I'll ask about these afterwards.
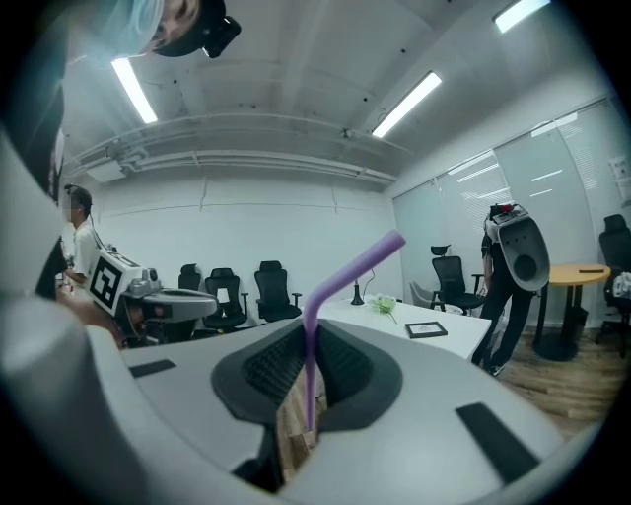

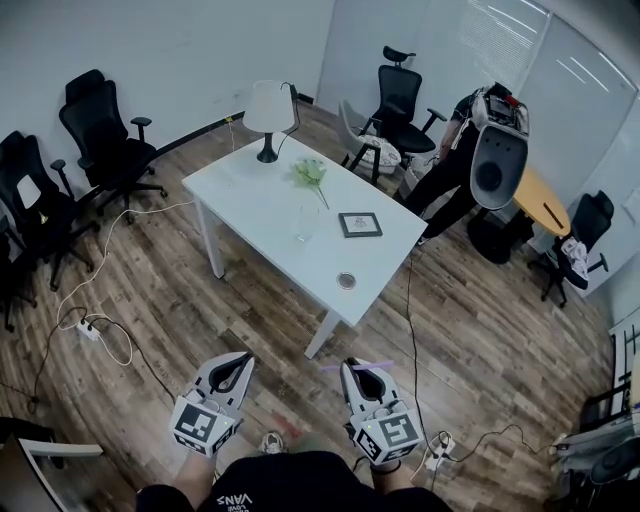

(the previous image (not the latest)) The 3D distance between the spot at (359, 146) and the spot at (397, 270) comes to 9.4 ft.
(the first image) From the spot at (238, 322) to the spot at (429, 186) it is 12.5 ft.
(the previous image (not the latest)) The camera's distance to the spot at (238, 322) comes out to 5.2 ft.
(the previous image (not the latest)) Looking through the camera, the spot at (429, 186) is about 7.5 ft away.
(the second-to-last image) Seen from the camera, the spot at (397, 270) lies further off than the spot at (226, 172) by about 2.6 ft.
